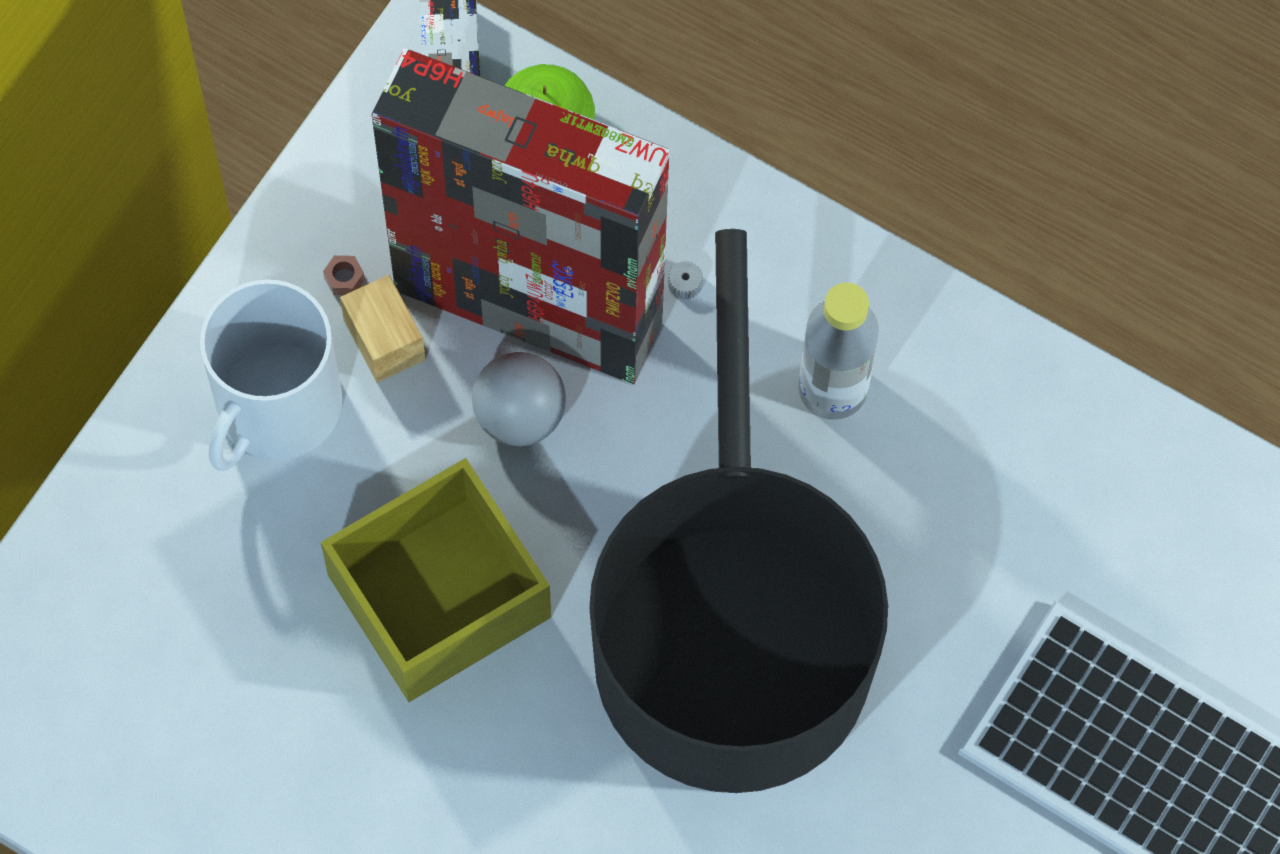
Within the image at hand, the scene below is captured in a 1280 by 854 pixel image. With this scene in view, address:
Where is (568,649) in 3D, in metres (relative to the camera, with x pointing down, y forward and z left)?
(0.155, 2.505, 0.050)

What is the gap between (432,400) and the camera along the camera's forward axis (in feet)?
8.437

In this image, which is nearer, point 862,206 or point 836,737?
point 836,737

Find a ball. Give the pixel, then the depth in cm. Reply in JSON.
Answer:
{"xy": [518, 399], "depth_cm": 250.3}

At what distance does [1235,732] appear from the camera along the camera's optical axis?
2.470m

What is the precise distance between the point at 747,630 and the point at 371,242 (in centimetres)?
40.2

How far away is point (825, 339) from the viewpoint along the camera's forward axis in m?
2.460

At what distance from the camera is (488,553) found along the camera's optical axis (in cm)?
252.7

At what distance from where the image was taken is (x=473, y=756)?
97.48 inches

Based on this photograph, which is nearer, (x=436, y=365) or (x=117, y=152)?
(x=436, y=365)

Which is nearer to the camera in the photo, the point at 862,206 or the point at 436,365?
the point at 436,365

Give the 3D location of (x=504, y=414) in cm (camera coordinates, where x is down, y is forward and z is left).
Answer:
(-0.9, 250.6, 9.5)

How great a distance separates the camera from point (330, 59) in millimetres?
3582

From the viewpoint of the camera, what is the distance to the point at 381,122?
92.03 inches

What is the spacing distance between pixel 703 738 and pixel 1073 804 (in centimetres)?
25.7

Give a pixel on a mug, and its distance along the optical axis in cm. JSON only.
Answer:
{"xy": [269, 372], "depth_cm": 257.4}

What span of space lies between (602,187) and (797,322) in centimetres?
32.5

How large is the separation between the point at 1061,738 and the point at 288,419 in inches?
22.73

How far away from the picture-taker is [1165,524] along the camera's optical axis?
8.344 ft
